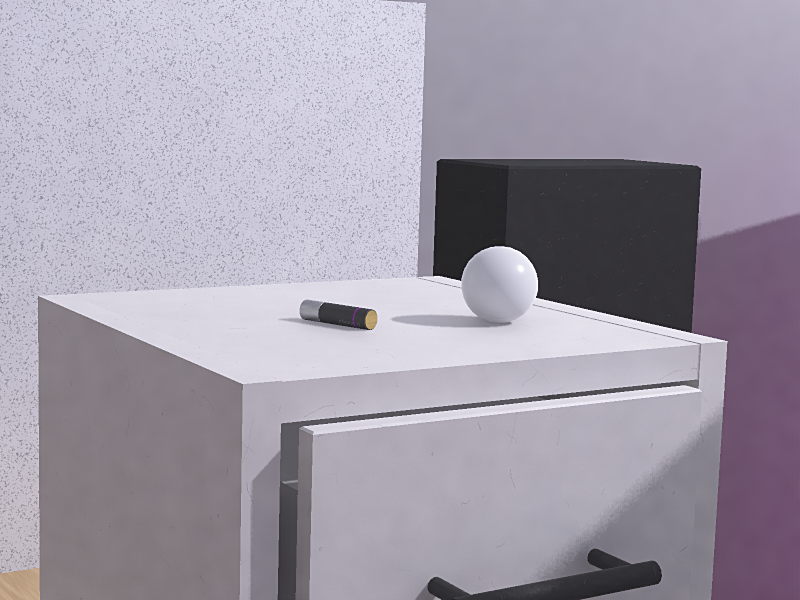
Of the spot at pixel (605,504) and the spot at pixel (23,328), which one is farther from the camera? Answer in a sentence.
Of the spot at pixel (23,328) and the spot at pixel (605,504), the one sitting further away is the spot at pixel (23,328).
Which lies at the greater depth: the battery at (338,314) or the spot at pixel (240,494)? Answer in a sentence.
In this photo, of the battery at (338,314) and the spot at pixel (240,494), the more distant one is the battery at (338,314).
In this image, is the ball at (499,284) over 12 inches away from the camera? Reply YES or NO.
YES
Depth check: is the spot at pixel (391,562) in front of the spot at pixel (377,81) from the camera's point of view? Reply YES or NO.
YES
Depth estimate for the spot at pixel (215,76), please. Use inches. Answer in a sentence.
By my estimate, the spot at pixel (215,76) is 57.1 inches from the camera.
